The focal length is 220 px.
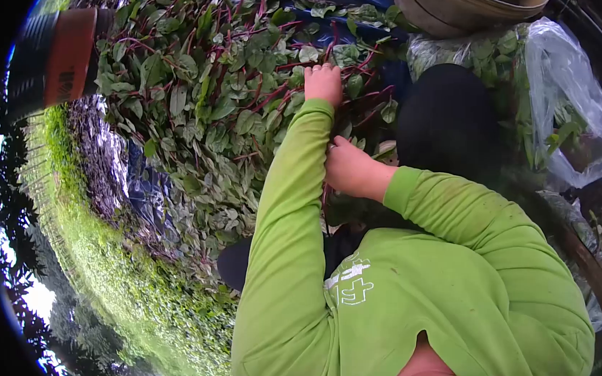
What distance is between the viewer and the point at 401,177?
0.976ft

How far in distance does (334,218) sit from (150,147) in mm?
654

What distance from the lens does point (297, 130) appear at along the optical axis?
0.356 meters

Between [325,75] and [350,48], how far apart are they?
5.94 inches

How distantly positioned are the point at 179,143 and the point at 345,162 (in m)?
0.595

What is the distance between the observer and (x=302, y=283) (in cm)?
22.8

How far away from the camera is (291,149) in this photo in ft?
1.101

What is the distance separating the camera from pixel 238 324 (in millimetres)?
195

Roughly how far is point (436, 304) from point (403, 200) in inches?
6.53

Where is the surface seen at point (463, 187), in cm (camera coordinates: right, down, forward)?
(21.7, 0.0, 24.0)

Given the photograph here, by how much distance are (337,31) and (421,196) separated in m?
0.497

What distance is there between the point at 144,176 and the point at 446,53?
140.5cm

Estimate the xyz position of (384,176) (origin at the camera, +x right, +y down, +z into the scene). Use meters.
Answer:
(0.125, -0.017, 0.319)

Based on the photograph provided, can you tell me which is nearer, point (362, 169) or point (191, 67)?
point (362, 169)

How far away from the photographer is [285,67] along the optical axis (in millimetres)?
522

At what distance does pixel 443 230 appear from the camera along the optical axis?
0.848 ft

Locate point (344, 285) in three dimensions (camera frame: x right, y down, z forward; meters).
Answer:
(0.049, 0.119, 0.246)

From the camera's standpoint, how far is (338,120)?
566 mm

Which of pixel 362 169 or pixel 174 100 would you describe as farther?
pixel 174 100

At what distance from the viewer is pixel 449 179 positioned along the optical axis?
258 mm
